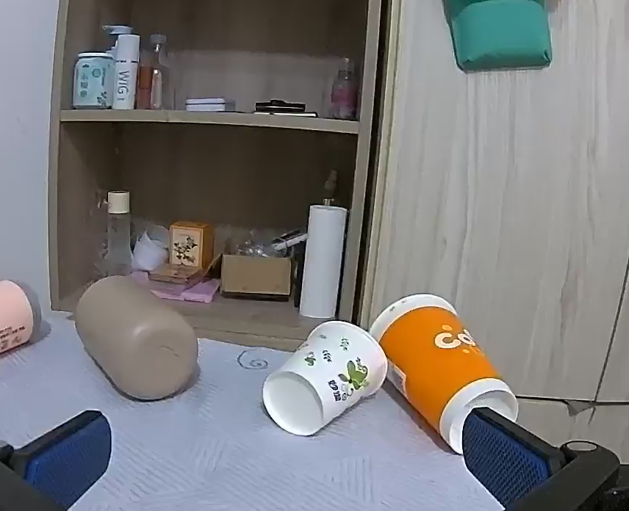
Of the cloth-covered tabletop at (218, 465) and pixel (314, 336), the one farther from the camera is pixel (314, 336).
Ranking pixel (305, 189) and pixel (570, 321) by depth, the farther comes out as pixel (305, 189).
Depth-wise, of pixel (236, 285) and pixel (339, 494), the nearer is pixel (339, 494).
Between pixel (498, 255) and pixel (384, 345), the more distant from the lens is pixel (498, 255).
